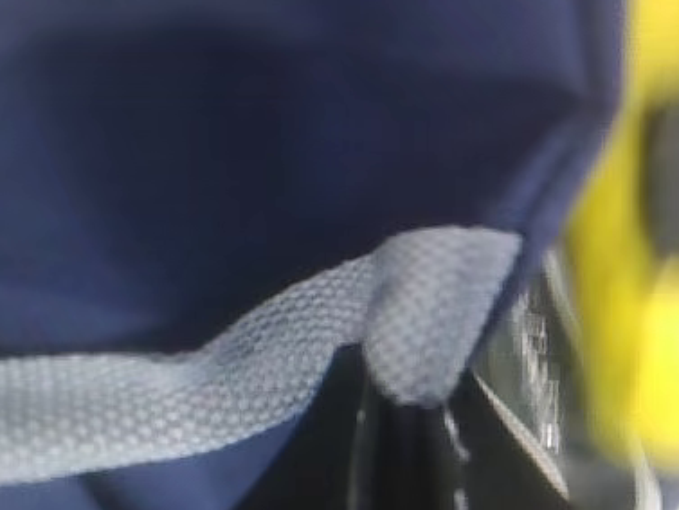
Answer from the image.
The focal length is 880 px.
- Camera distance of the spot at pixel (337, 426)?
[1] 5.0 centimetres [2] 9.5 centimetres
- 2
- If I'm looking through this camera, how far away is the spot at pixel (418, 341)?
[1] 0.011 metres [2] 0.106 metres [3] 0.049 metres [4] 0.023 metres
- 2
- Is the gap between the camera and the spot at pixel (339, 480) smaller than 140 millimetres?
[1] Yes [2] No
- 1
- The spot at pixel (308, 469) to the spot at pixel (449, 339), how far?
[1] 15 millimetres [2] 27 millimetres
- 2
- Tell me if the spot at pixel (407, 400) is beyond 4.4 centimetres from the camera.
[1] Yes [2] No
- 1
